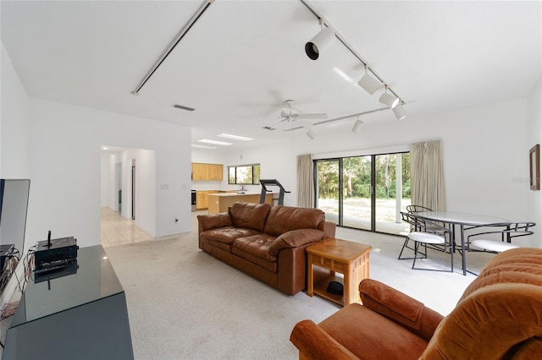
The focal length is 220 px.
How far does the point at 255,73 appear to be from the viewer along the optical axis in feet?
8.83

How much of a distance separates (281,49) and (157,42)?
121cm

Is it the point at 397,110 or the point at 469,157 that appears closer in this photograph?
the point at 397,110

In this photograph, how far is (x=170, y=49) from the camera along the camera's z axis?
222 cm

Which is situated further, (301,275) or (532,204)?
(532,204)

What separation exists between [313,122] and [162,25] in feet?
12.1

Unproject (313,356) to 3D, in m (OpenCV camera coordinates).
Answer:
(0.19, 0.80, 0.99)

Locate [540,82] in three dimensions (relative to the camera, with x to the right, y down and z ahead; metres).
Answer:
(3.49, -1.27, 2.84)

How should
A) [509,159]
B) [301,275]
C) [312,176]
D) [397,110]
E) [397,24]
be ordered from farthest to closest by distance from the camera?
[312,176] → [509,159] → [397,110] → [301,275] → [397,24]

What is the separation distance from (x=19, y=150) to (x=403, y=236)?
266 inches

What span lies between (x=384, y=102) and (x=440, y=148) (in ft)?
8.32

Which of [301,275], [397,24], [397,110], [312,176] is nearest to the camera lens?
[397,24]

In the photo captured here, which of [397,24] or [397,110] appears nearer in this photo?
[397,24]

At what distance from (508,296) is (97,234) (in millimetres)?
5264

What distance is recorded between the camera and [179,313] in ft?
7.07

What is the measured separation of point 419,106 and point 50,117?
6.40 metres

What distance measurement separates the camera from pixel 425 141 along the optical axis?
4559mm

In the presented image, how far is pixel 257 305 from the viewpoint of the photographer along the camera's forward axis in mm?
2271

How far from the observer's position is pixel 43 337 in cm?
117

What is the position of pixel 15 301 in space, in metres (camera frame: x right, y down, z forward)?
(-2.76, 1.31, 2.37)

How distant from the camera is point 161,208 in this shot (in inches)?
195

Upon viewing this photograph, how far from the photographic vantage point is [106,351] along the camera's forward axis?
1.33m

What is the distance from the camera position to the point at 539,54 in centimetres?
235
